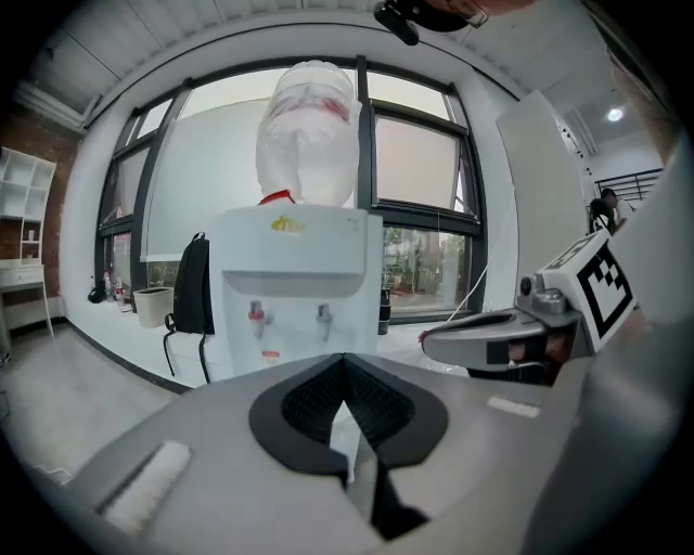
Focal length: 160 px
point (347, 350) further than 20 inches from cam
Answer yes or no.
no
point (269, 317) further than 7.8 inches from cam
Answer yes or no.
yes
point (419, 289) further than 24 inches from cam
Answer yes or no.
yes
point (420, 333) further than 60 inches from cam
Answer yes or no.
no
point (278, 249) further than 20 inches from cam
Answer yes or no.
no
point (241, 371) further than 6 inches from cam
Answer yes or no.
yes
